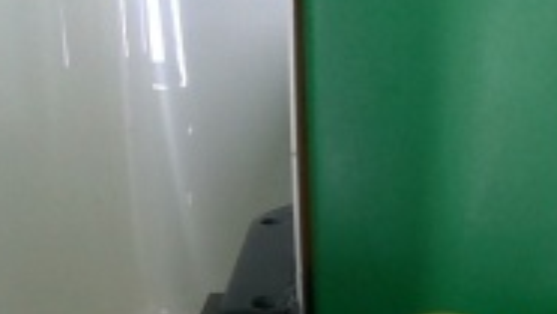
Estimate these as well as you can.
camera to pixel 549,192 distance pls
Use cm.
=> 6.5
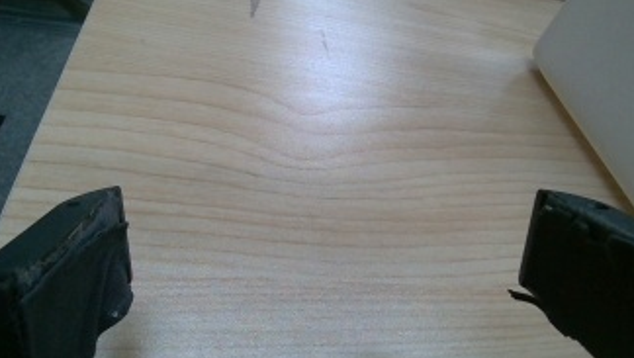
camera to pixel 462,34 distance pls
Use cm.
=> 24.4
